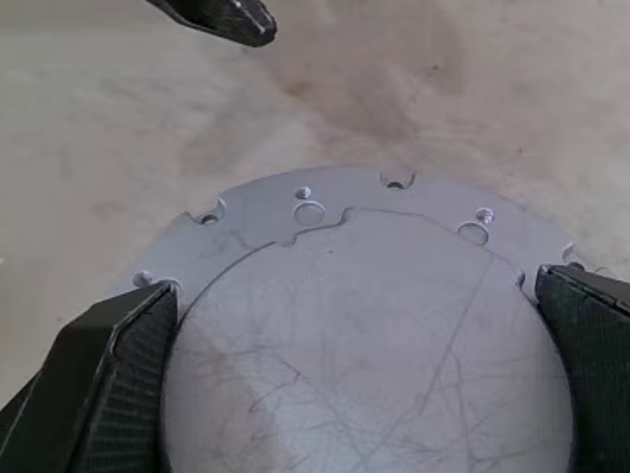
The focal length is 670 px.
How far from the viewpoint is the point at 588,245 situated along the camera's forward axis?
0.133m

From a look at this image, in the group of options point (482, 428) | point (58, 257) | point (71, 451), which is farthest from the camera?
point (58, 257)

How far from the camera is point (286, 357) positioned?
9.6 centimetres

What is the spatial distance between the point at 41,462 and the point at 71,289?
7.8 centimetres

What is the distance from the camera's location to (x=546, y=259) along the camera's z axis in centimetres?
10.9

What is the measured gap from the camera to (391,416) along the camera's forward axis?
0.294 feet

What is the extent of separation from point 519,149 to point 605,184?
0.019m

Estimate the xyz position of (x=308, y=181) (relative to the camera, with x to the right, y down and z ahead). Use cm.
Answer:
(-0.1, -1.0, 11.5)

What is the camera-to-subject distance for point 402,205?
0.370 feet

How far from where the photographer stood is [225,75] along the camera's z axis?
6.44 inches

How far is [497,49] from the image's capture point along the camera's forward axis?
163mm

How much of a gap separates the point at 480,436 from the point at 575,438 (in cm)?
1.3

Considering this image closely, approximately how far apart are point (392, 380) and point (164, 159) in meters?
0.084

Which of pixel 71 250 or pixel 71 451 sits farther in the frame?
pixel 71 250

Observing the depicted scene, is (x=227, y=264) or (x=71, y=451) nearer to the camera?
(x=71, y=451)

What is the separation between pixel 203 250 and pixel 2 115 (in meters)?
0.090

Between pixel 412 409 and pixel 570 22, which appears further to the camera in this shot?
pixel 570 22

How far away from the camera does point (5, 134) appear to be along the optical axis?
0.162 meters

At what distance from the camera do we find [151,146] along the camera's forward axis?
15.5 cm

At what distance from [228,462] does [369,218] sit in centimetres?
4.5

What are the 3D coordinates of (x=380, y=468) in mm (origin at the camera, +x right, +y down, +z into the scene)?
(9, 30, 85)

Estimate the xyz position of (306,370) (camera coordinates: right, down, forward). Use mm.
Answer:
(-1, 19, 94)

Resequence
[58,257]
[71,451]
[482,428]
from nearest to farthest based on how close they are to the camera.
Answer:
[71,451]
[482,428]
[58,257]
